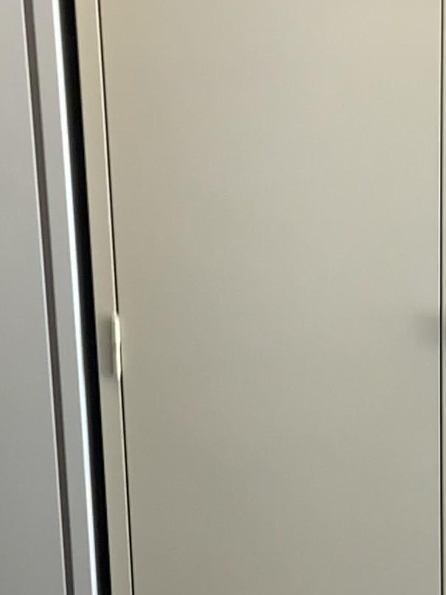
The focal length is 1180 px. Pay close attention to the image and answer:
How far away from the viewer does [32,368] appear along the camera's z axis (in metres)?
1.66

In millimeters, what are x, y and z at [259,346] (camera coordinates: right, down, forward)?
(52, 70, 1701)

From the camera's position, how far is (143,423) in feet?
5.65

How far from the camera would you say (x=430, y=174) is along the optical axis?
166cm

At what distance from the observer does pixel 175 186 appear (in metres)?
1.64

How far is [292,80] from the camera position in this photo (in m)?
1.61

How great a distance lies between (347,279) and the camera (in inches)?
66.3

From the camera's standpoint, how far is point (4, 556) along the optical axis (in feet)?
5.68

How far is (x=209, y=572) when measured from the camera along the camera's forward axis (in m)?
1.78

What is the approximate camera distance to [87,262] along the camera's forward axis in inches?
65.4
